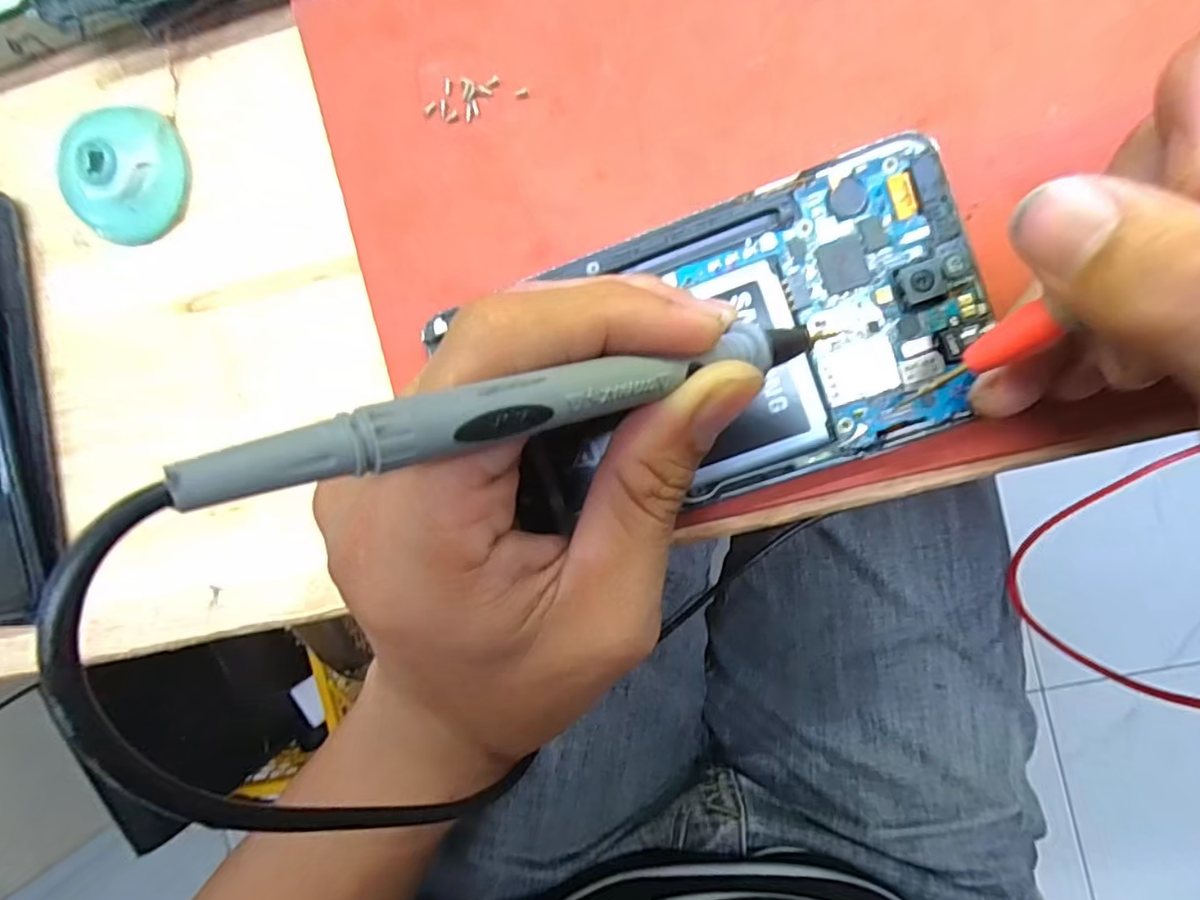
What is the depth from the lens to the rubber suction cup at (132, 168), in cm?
19.0
